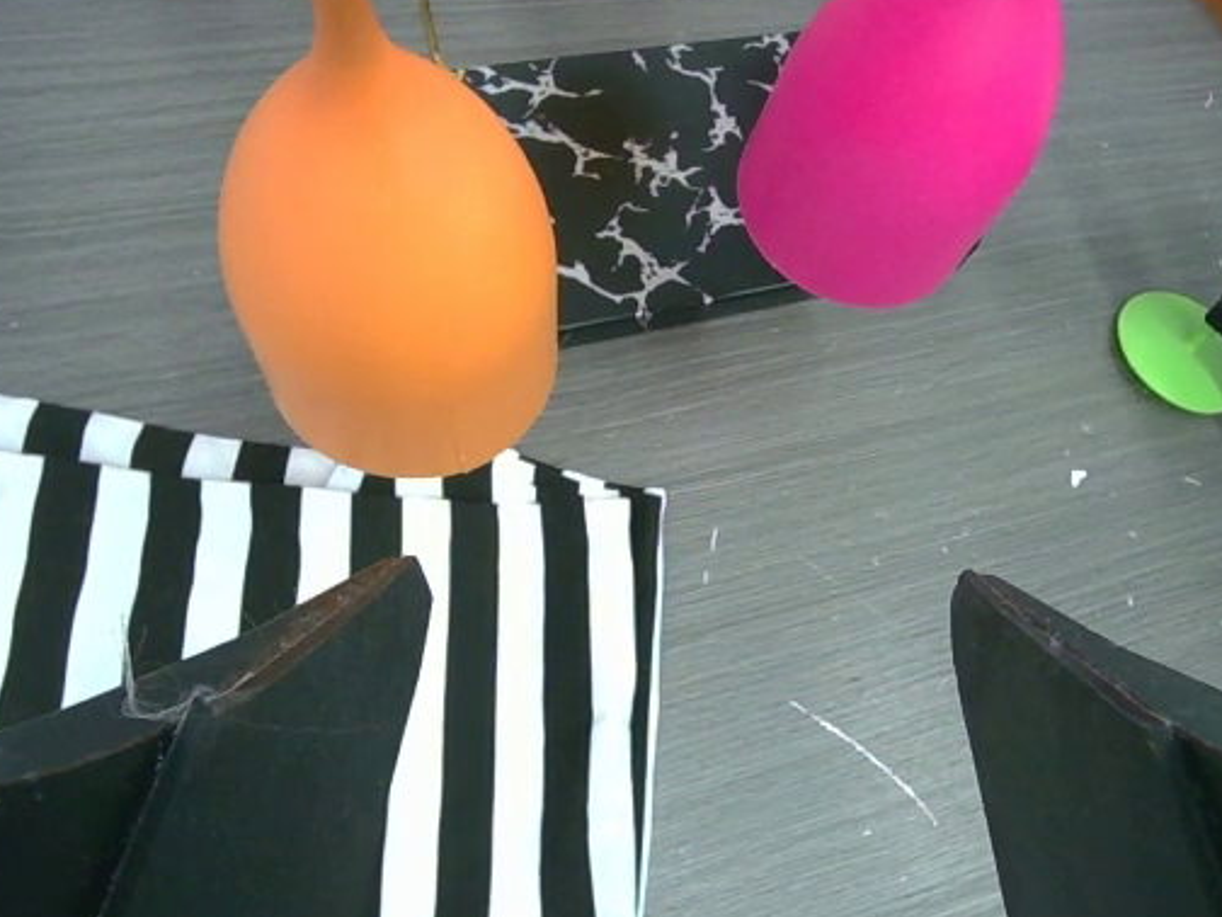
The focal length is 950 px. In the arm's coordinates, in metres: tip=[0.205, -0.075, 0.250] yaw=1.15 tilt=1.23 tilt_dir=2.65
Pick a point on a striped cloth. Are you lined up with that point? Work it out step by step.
Striped cloth: pixel (100, 539)
Where the gripper would land if lowered straight down: (576, 712)
Gap right in the picture ≈ -0.178 m
Gap up in the picture ≈ 0.058 m
Picture right, in the arm's axes = (cos(yaw), sin(yaw)) = (cos(1.15), sin(1.15)) = (0.408, 0.913)
Picture up, in the arm's axes = (-sin(yaw), cos(yaw)) = (-0.913, 0.408)
Move = gap right · picture right + gap up · picture up = -0.178 · (0.408, 0.913) + 0.058 · (-0.913, 0.408) = (-0.126, -0.139) m
Goal = tip + move = (0.205, -0.075) + (-0.126, -0.139) = (0.079, -0.214) m
Length of the move = √((-0.126)² + (-0.139)²) = 0.188 m
Lined up (within 0.02 m)? 0.188 ≥ 0.02, so no
